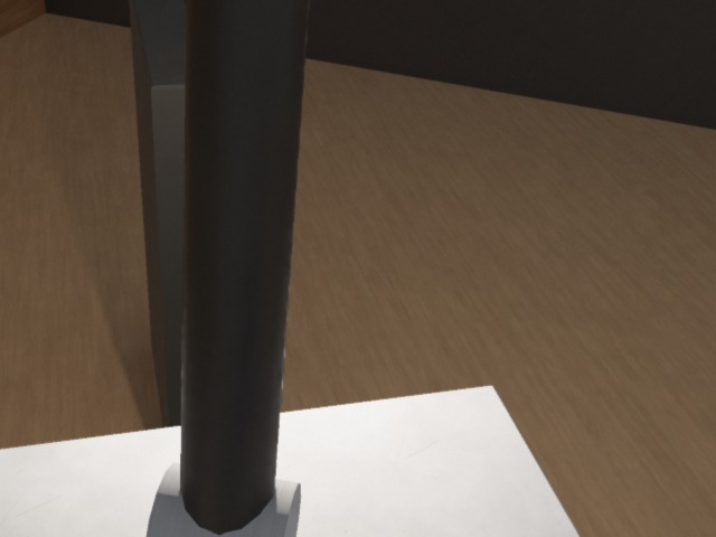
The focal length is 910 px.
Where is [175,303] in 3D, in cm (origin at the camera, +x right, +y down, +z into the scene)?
(-30.9, 6.0, 153.2)

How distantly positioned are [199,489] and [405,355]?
5.722 feet

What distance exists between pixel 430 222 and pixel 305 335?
70.3 cm

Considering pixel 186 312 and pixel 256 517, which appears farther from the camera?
pixel 256 517

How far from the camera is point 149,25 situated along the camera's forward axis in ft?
4.978

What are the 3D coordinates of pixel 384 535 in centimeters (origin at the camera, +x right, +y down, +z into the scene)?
(2.2, 22.0, 74.8)

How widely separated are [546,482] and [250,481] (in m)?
0.360

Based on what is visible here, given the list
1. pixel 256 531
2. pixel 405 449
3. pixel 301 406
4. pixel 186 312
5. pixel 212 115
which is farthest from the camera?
pixel 301 406

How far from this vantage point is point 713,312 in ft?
8.310

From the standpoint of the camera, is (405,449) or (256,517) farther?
(405,449)

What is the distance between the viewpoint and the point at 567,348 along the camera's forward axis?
2347 millimetres

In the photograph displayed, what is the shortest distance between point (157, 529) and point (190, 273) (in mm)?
175

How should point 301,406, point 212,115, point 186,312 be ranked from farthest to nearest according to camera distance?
1. point 301,406
2. point 186,312
3. point 212,115

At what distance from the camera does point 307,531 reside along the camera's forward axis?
0.745 meters

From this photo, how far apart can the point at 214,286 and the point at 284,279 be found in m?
0.040

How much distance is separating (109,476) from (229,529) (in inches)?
10.30

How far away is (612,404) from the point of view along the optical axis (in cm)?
217.9

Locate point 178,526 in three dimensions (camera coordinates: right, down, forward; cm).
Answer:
(-11.0, 15.9, 55.8)

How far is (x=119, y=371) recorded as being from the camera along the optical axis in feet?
7.021

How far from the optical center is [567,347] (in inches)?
92.56

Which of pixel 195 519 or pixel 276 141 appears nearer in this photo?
pixel 276 141

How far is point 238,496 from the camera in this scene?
54.5 cm

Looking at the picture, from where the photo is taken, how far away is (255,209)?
46.5 cm
